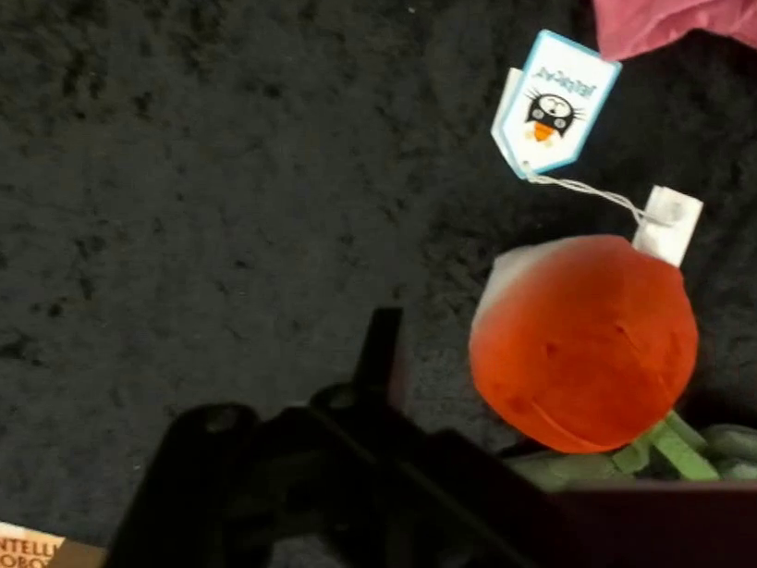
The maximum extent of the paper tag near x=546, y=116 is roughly 5.4 cm.
